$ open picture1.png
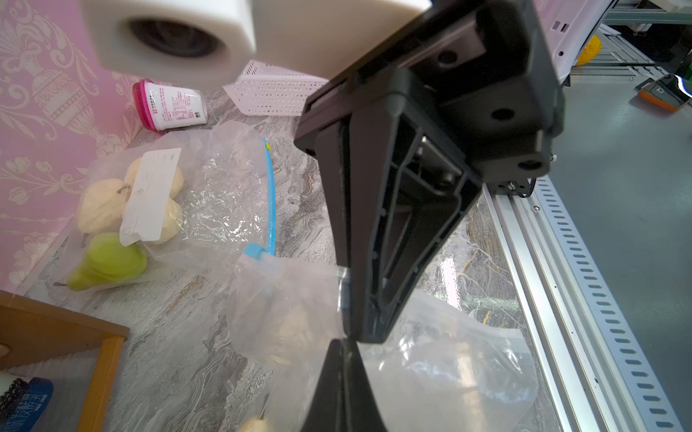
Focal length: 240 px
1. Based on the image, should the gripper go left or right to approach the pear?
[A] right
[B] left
[B]
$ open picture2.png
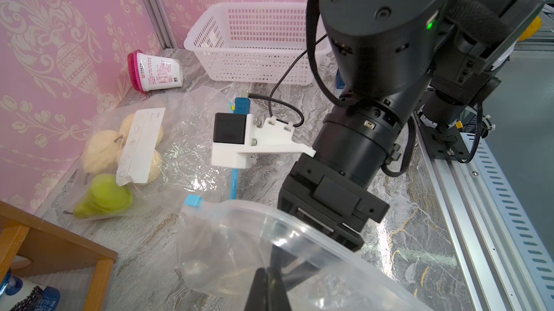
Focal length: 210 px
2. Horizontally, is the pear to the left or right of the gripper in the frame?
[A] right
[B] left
[B]
